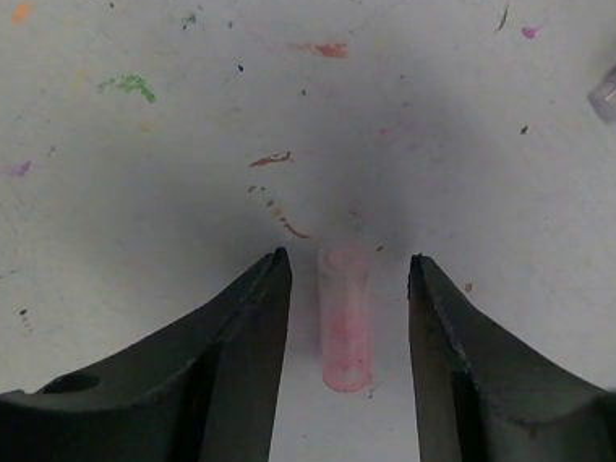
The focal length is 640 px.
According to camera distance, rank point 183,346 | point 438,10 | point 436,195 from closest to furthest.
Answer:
1. point 183,346
2. point 438,10
3. point 436,195

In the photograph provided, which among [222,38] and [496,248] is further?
[496,248]

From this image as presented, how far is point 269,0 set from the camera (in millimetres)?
120

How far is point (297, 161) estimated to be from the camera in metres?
0.139

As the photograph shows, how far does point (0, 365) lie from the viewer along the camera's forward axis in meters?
0.163

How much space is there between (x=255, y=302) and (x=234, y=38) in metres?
0.051

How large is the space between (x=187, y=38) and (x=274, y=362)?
0.067 metres

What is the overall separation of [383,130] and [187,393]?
7.9cm

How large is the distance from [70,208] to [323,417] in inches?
3.59

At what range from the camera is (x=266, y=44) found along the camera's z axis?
0.124 m

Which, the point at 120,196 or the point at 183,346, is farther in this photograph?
the point at 120,196

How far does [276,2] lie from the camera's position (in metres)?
0.120

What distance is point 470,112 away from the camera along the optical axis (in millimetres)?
136

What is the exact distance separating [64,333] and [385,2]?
0.108 meters

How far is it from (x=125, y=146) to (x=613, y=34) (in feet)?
0.347

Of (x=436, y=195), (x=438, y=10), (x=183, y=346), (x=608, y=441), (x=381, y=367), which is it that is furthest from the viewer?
(x=381, y=367)

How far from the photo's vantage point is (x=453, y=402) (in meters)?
0.069

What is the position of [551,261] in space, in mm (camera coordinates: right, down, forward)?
(64, 8, 161)

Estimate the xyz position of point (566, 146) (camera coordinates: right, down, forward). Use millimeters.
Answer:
(60, -20, 142)

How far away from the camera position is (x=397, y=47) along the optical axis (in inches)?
4.98

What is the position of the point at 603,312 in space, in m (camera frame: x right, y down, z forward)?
(0.083, 0.023, 0.173)

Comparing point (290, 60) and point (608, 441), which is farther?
point (290, 60)

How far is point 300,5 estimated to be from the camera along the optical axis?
120 millimetres
